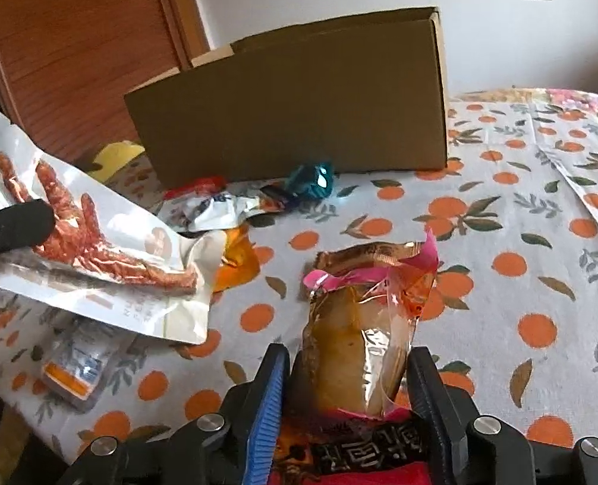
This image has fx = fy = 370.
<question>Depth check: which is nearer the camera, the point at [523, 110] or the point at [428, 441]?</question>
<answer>The point at [428, 441].</answer>
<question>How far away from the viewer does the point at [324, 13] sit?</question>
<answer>1.799m.</answer>
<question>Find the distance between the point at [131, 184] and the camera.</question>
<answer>0.466m.</answer>
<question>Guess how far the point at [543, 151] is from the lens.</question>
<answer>0.264m.</answer>
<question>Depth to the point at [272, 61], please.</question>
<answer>0.262m.</answer>
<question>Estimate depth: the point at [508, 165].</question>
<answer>0.259m.</answer>
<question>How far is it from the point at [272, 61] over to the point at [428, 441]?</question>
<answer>0.272m.</answer>
